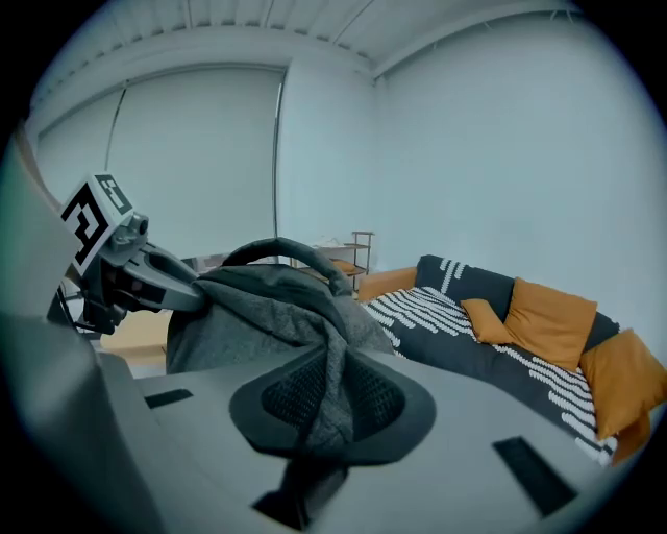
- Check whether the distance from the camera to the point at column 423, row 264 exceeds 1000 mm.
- Yes
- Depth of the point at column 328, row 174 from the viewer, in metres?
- About 1.617 m
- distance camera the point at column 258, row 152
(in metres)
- About 1.433 m
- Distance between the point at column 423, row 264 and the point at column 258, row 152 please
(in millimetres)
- About 2131 mm
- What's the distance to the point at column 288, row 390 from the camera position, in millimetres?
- About 80 mm
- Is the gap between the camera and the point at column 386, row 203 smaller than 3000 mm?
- Yes
